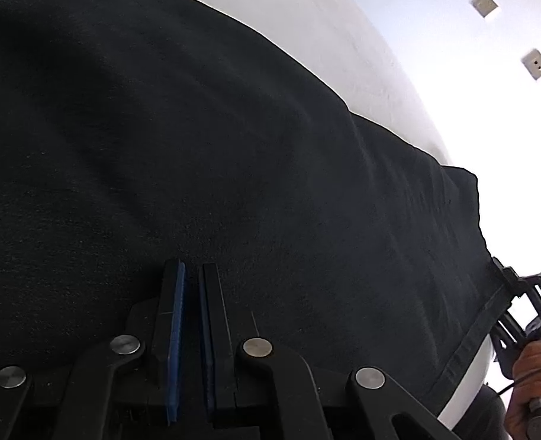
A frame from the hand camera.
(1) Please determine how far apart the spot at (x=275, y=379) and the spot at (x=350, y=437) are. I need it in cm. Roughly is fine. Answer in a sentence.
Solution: The distance is about 2 centimetres.
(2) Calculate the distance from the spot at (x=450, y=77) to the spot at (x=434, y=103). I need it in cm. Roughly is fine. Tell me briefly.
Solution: Approximately 16 centimetres.
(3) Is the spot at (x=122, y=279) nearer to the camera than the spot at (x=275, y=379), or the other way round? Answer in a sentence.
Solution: The spot at (x=275, y=379) is closer to the camera.
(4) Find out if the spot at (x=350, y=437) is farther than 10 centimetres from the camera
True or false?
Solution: False.
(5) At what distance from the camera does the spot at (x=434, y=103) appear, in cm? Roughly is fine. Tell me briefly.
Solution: Looks like 162 centimetres.
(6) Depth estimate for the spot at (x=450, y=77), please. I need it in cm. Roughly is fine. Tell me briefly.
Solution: 156 centimetres from the camera.
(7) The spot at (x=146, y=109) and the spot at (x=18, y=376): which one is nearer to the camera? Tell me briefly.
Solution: The spot at (x=18, y=376), by the look of it.
